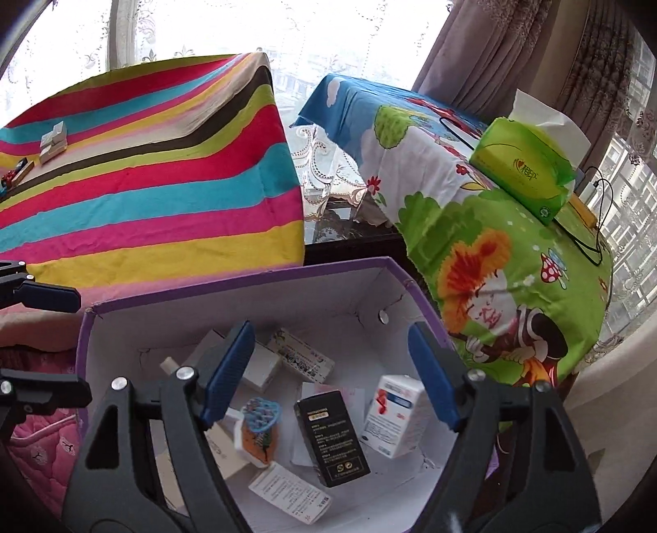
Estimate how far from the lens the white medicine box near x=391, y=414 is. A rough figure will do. Approx. 16 centimeters.
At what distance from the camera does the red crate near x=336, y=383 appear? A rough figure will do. This photo doesn't show any red crate.
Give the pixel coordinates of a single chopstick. There isn't a single chopstick in this view.
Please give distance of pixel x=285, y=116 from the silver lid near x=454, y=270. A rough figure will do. I can't answer that: there isn't a silver lid in the photo.
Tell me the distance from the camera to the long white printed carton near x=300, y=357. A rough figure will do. Approx. 25 centimeters.
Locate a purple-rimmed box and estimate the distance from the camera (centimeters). x=230, y=283, 19 centimeters
